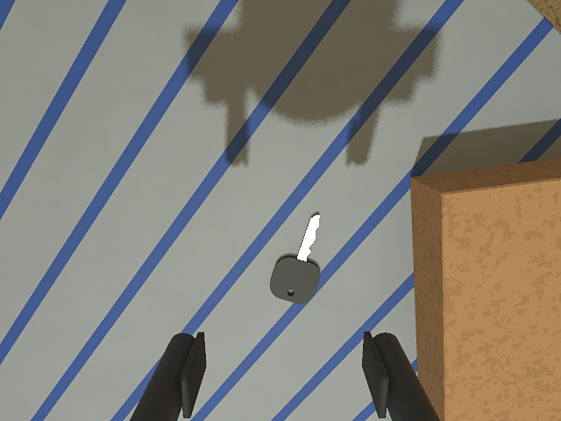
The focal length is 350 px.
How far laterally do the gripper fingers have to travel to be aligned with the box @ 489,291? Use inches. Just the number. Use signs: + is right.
+3.7

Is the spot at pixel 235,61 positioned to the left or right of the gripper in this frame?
left

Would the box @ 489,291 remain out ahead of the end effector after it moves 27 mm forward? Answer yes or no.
Yes

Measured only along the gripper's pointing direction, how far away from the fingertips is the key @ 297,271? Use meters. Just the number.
0.089

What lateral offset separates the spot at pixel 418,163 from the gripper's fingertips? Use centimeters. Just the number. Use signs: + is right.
+7.0

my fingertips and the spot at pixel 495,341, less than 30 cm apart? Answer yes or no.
Yes

